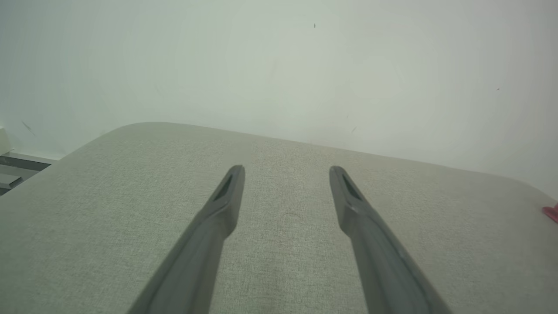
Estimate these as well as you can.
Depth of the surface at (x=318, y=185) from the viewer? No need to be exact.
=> Approx. 322 mm.
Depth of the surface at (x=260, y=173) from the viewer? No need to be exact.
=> Approx. 327 mm.
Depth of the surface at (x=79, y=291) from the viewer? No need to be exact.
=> Approx. 164 mm.
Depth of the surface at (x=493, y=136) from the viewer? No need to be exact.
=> Approx. 648 mm.
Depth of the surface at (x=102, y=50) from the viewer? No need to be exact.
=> Approx. 540 mm.
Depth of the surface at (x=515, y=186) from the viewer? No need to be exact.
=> Approx. 440 mm.
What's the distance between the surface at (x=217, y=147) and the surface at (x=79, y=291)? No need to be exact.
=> Approx. 264 mm.
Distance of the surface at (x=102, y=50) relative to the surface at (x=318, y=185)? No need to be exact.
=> Approx. 669 mm.
